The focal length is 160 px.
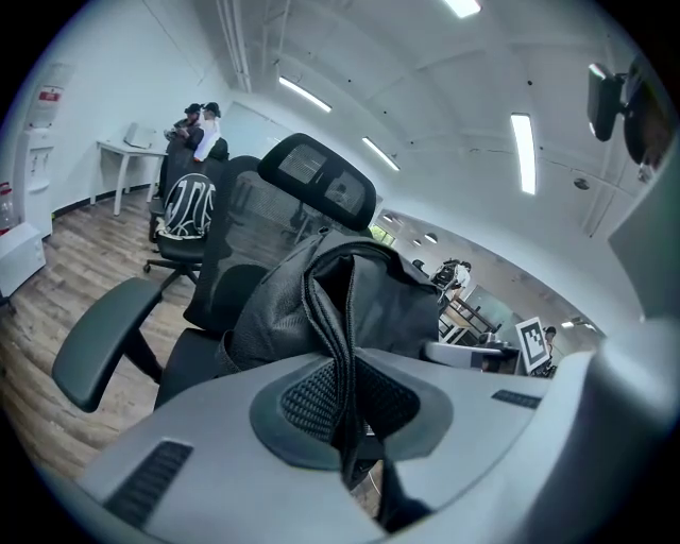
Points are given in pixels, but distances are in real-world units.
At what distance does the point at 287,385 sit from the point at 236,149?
4870mm

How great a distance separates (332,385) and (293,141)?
1.653 ft

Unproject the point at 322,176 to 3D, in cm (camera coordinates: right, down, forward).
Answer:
(-6.0, -28.5, 44.4)

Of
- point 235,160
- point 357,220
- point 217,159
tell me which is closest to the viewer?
point 235,160

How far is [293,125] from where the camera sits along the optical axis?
3245 mm

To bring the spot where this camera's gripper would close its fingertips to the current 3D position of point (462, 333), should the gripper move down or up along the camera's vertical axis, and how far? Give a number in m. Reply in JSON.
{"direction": "down", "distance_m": 1.103}

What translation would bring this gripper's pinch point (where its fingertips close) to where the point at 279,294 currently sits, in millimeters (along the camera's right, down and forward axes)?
(-57, -34, 10)

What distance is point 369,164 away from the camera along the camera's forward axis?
173.32 inches

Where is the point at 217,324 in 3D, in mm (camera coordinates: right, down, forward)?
(-421, 182, 445)

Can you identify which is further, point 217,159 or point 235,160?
point 217,159

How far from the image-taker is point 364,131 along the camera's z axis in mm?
3472

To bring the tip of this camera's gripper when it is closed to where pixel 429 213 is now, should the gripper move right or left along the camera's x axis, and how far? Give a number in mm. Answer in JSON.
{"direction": "right", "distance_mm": 2321}

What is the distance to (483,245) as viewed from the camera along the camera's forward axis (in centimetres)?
265.1

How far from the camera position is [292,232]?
479mm

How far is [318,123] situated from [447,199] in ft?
12.847

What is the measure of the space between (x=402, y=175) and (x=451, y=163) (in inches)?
73.74

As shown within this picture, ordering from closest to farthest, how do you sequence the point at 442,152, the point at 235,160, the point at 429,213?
the point at 235,160, the point at 442,152, the point at 429,213

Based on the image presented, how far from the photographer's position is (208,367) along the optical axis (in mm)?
367

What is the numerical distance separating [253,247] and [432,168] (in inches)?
192.80

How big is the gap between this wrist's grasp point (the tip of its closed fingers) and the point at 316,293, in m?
0.046

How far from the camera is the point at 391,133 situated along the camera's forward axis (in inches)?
131.68

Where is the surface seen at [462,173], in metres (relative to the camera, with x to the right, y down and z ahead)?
(2.798, -2.260, 2.872)

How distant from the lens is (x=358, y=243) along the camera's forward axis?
119 mm

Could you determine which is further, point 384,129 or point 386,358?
point 384,129

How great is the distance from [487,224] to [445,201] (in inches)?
47.96

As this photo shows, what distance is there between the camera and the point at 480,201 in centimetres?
269.4

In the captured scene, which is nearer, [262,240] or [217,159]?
[262,240]
